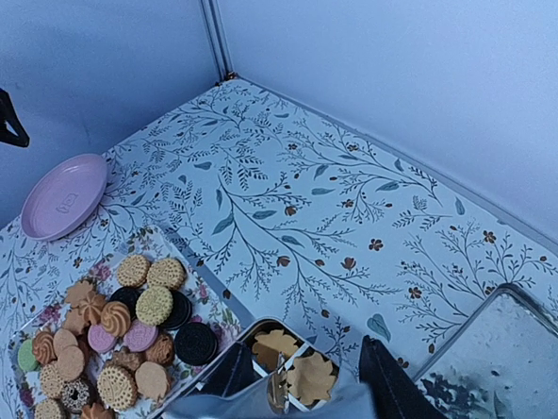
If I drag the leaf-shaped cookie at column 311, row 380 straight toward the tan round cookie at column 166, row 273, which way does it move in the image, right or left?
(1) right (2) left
(2) left
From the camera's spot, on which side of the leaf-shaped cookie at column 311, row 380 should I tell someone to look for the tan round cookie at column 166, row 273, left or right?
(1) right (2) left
(2) left
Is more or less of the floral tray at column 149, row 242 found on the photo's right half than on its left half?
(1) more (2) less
(2) less
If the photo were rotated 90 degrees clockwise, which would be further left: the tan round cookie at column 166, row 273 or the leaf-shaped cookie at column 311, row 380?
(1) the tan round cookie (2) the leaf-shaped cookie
(2) the leaf-shaped cookie
